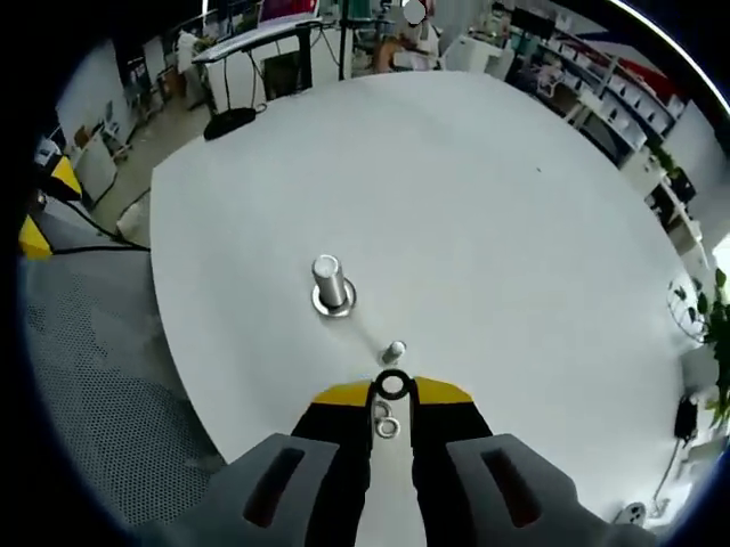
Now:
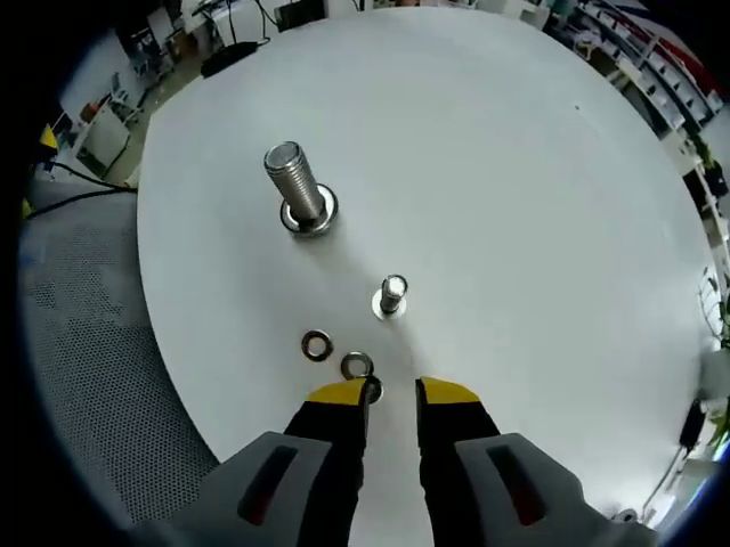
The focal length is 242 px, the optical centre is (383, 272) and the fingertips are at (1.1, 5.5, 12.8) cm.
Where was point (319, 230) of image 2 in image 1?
[343, 315]
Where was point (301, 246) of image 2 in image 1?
[326, 325]
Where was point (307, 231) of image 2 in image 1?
[332, 315]
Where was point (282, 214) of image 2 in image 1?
[312, 299]
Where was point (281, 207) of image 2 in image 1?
[309, 295]
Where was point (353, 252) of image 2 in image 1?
[367, 329]
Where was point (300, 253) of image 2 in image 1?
[326, 331]
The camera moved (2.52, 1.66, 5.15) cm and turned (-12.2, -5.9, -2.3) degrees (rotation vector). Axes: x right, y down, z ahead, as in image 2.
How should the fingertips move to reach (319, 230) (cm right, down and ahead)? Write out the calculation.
Same point in image 1: (343, 315)
Lens distortion: small
Corrected for the turn = (343, 315) rotated by (12.2, 5.9, 2.3) degrees = (368, 262)
Disparity in x = 368 − 319 = 49 px
Pixels from centre = 368 − 383 = -15 px
Depth = (focal length × move right − pixels from centre × move ahead) ÷ disparity = (242 × 2.52 − (-15) × 5.15) ÷ 49 = (609.84 − (-77.25)) ÷ 49 = 687.09 ÷ 49 = 14.0 cm
Right of the camera = (x − centre x) × depth ÷ focal length = (319 − 383) × 14.0 ÷ 242 = -3.7 cm
Down from the camera = (y − centre y) × depth ÷ focal length = (230 − 272) × 14.0 ÷ 242 = -2.4 cm
Offset = (right, down, depth) − fingertips = (-3.7, -2.4, 14.0) − (1.1, 5.5, 12.8) = (-4.8, -7.9, 1.2) cm
Between the fingers? no
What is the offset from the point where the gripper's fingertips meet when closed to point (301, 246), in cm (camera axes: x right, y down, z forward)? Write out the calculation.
Same point in image 1: (326, 325)
Lens distortion: small
Corrected for the turn = (326, 325) rotated by (12.2, 5.9, 2.3) degrees = (352, 270)
Disparity in x = 352 − 301 = 51 px
Pixels from centre = 352 − 383 = -31 px
Depth = (focal length × move right − pixels from centre × move ahead) ÷ disparity = (242 × 2.52 − (-31) × 5.15) ÷ 51 = (609.84 − (-159.65)) ÷ 51 = 769.49 ÷ 51 = 15.1 cm
Right of the camera ≈ -5.3 cm
Down from the camera ≈ -1.7 cm
Offset = (right, down, depth) − fingertips = (-5.3, -1.7, 15.1) − (1.1, 5.5, 12.8) = (-6.4, -7.2, 2.3) cm
Between the fingers? no
